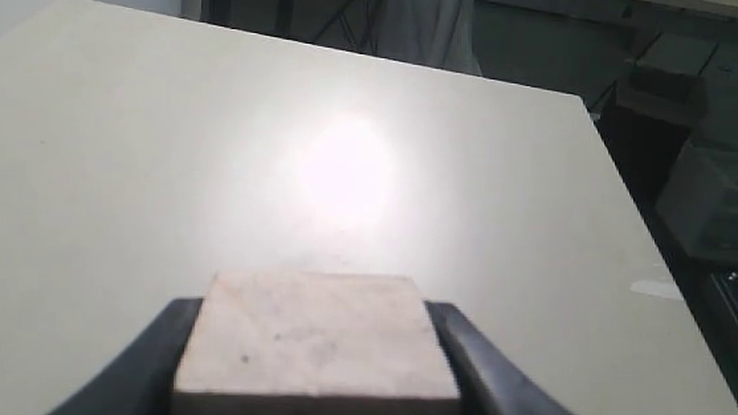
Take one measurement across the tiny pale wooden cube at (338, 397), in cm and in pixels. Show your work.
Physical span ≈ 3.7 cm
Endpoints: (174, 397), (457, 397)
Apparent span = 457 - 174 = 283 px
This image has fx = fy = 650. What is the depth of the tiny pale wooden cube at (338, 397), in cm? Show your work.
Distance = focal length · physical span / apparent span = 650 · 3.7 / 283 = 8.5 cm
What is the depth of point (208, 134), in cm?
63.3
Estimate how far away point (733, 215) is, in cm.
183.2
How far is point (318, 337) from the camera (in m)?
0.099
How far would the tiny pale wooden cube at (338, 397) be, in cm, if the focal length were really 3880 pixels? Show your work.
Distance = focal length · physical span / apparent span = 3880 · 3.7 / 283 = 50.7 cm
